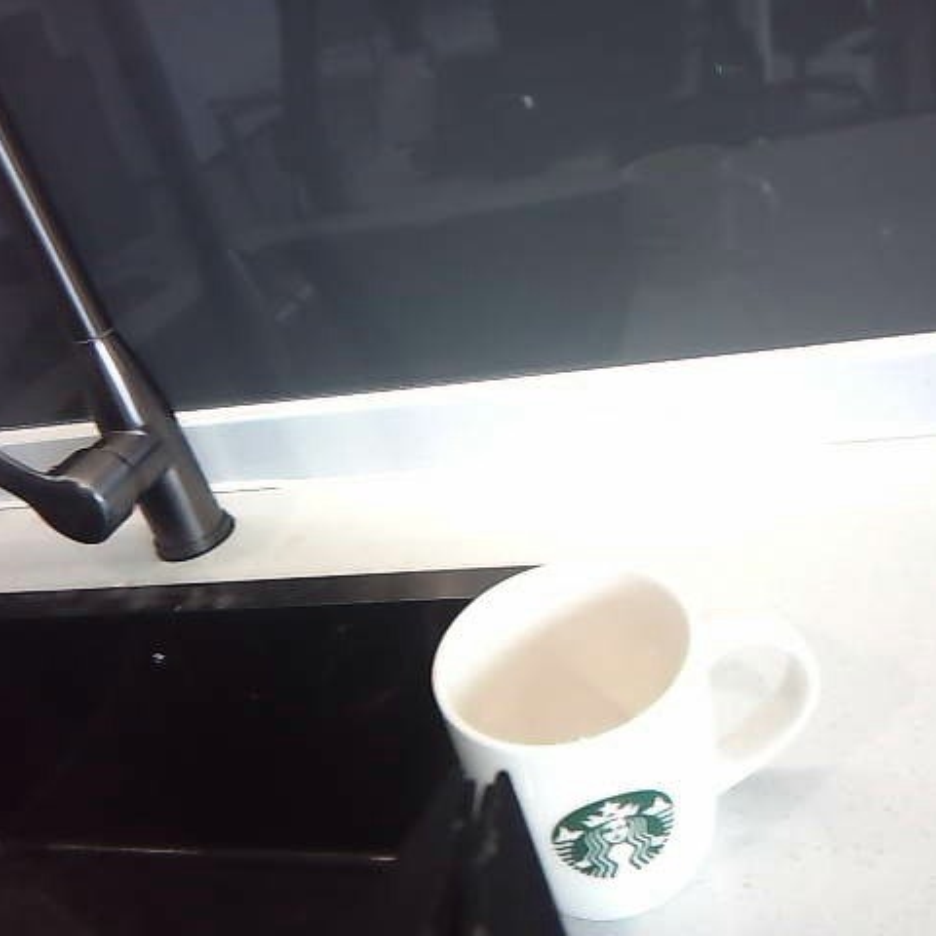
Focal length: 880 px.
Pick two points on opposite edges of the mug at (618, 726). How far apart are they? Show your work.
Actual size ≈ 10.8 cm
Opposite edges: (464, 611), (718, 801)
Apparent size = sqrt((718 - 464)^2 + (801 - 611)^2) = 317 px
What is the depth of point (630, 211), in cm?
47.4
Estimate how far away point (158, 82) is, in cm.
47.8
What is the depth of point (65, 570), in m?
0.558
